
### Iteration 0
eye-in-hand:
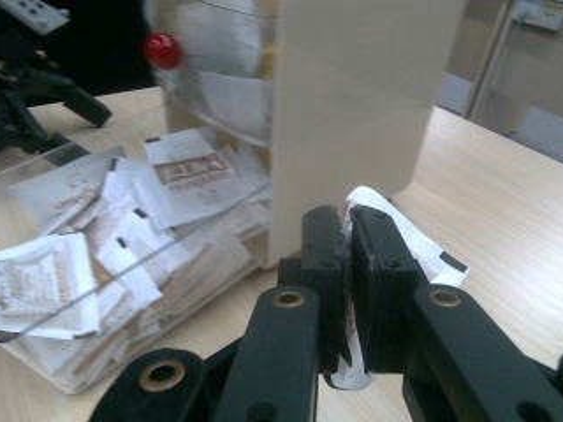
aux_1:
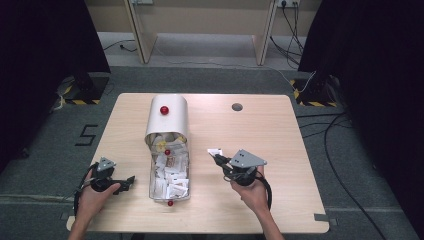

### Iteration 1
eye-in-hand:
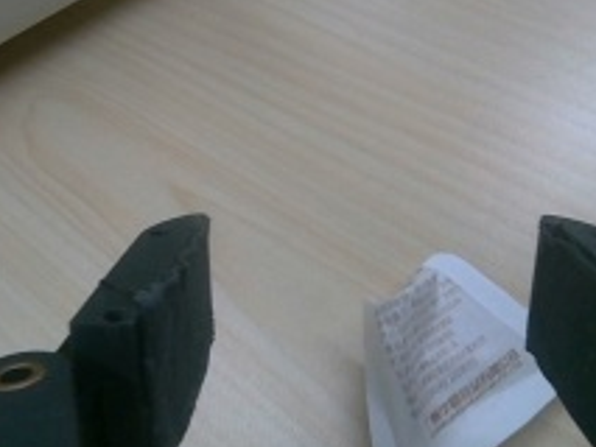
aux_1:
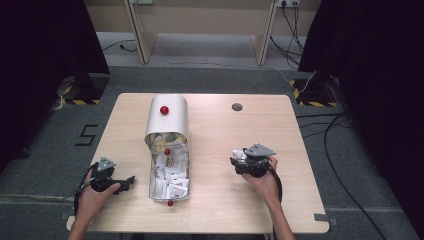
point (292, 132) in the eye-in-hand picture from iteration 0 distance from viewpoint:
19.0 cm
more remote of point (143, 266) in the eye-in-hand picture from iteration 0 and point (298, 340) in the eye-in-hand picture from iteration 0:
point (143, 266) in the eye-in-hand picture from iteration 0
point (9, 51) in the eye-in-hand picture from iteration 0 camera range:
30.0 cm
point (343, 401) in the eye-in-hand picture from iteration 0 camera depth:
19.7 cm
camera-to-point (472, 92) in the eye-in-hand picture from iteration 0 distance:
144.2 cm
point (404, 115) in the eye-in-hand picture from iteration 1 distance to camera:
21.5 cm
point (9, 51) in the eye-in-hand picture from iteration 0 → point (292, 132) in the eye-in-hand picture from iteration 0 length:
24.9 cm
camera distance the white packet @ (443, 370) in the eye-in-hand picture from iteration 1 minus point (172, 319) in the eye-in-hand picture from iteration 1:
6.1 cm
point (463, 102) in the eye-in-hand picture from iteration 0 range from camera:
151.4 cm
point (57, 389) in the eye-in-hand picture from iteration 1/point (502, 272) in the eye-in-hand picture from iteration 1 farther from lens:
point (502, 272) in the eye-in-hand picture from iteration 1
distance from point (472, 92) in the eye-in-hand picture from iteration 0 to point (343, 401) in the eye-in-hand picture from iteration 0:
154.3 cm
